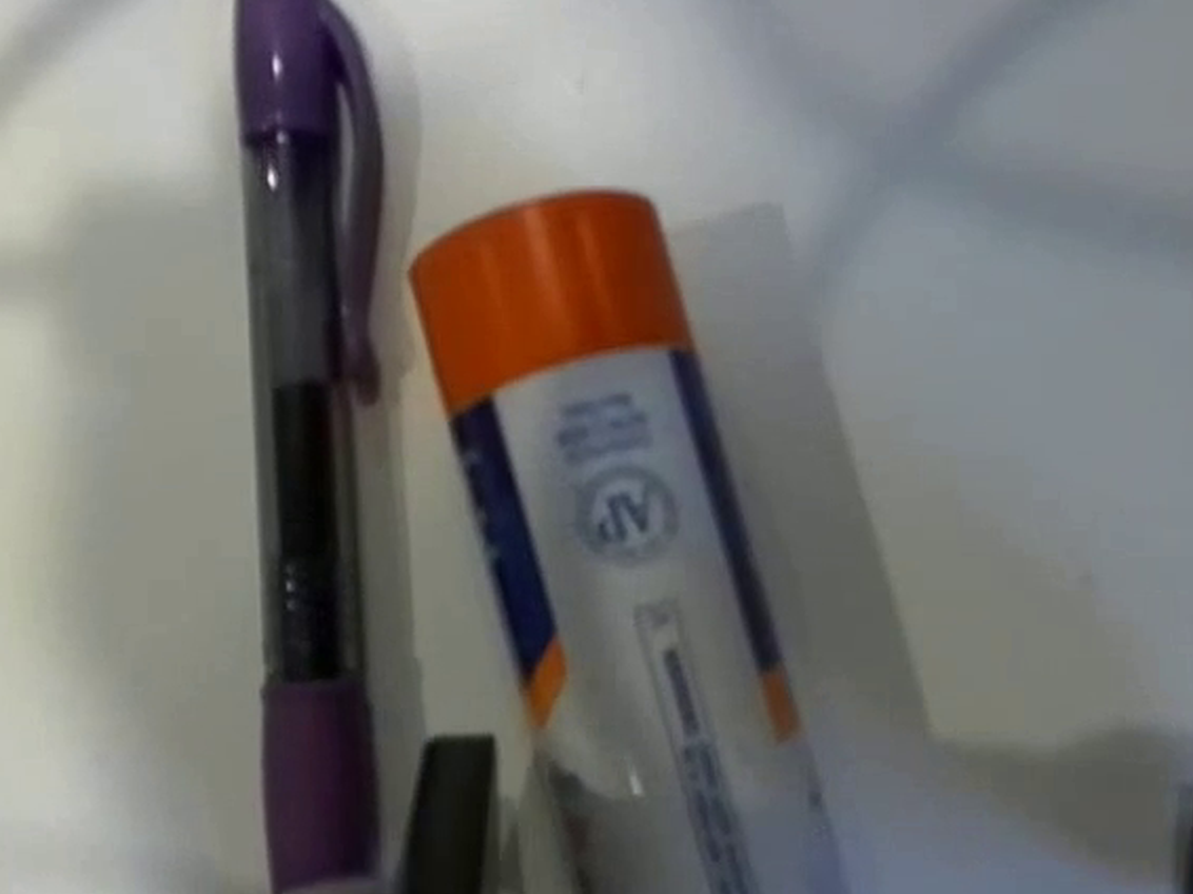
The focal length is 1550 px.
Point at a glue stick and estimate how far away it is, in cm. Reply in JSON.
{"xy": [631, 601], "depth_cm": 14.5}
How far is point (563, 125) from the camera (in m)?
0.187
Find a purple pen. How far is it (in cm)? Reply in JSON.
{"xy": [304, 95], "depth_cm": 17.6}
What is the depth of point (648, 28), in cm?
18.7
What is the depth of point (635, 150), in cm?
18.6
